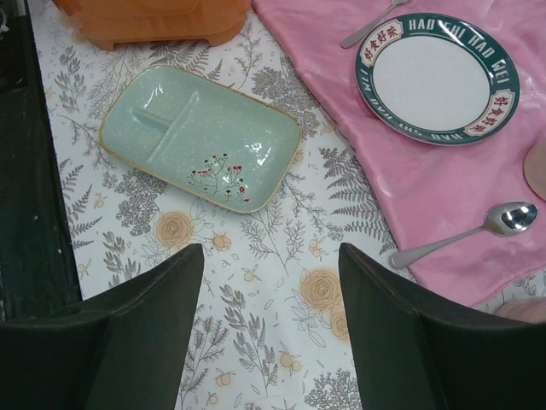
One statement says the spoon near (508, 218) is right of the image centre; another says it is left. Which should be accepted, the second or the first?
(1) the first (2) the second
(1)
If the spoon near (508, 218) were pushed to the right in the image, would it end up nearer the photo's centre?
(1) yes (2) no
(2)
